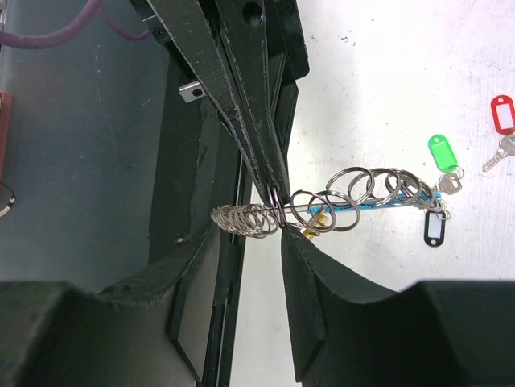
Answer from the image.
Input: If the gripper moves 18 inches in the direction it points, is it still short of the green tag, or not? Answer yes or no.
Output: no
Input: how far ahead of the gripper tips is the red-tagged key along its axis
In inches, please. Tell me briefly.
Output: Approximately 9.3 inches.
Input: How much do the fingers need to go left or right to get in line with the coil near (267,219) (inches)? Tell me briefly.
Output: Approximately 0.4 inches right.
